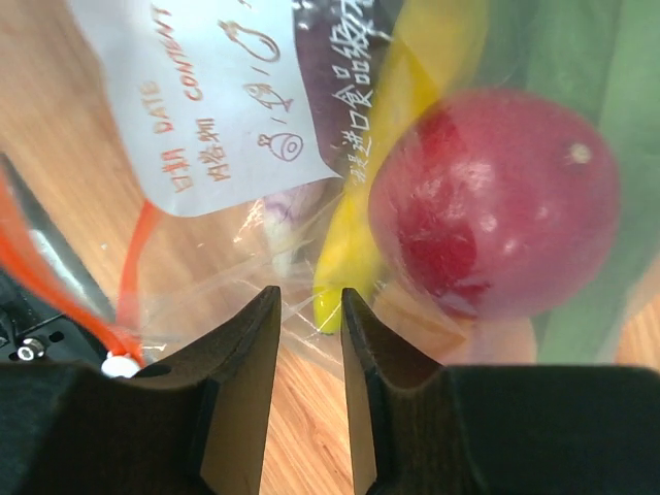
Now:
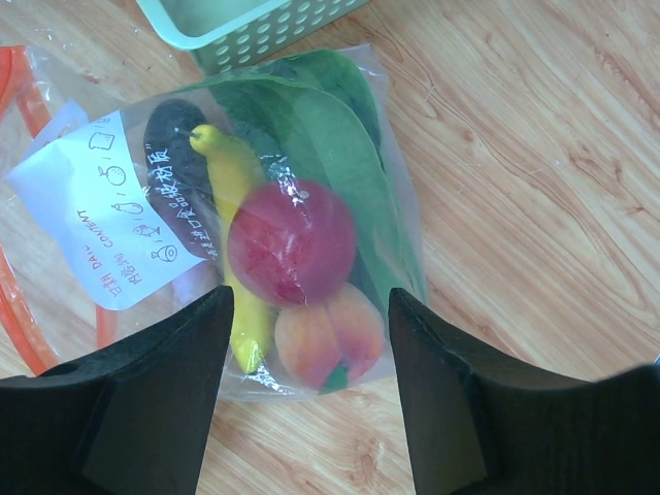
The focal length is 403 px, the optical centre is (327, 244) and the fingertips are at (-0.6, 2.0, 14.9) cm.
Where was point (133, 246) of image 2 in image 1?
[235, 115]
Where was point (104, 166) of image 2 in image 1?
out of view
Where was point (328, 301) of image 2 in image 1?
[484, 328]
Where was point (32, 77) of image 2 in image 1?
out of view
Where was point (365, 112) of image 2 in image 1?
out of view
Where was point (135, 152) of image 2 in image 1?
out of view
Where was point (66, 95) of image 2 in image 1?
out of view
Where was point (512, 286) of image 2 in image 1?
out of view
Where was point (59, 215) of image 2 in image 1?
[117, 5]
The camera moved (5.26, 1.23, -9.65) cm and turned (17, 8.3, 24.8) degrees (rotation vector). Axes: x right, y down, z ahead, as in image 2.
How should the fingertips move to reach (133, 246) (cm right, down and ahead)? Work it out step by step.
Same point in image 1: (235, 115)
Lens distortion: small
Corrected for the turn = (235, 115) rotated by (-17, -8.3, -24.8) degrees = (155, 295)
Disparity in y = 295 − 246 = 49 px
Pixels from centre = 295 − 244 = 51 px
Depth = (focal length × move down − pixels from centre × move ahead) / disparity = (403 × 1.23 − 51 × (-9.65)) / 49 = (495.69 − (-492.15)) / 49 = 987.84 / 49 = 20.2 cm
Right of the camera = (x − centre x) × depth / focal length = (133 − 327) × 20.2 / 403 = -9.7 cm
Down from the camera = (y − centre y) × depth / focal length = (246 − 244) × 20.2 / 403 = 0.1 cm
Offset = (right, down, depth) − fingertips = (-9.7, 0.1, 20.2) − (-0.6, 2.0, 14.9) = (-9.1, -1.9, 5.3) cm
Between the fingers? no
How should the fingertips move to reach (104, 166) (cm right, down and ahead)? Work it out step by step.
Same point in image 1: out of view, so can't triangulate
Depth ≈ 17.9 cm
Right of the camera = (x − centre x) × depth / focal length = (104 − 327) × 17.9 / 403 = -9.9 cm
Down from the camera = (y − centre y) × depth / focal length = (166 − 244) × 17.9 / 403 = -3.5 cm
Offset = (right, down, depth) − fingertips = (-9.9, -3.5, 17.9) − (-0.6, 2.0, 14.9) = (-9.3, -5.5, 3.0) cm
Between the fingers? no
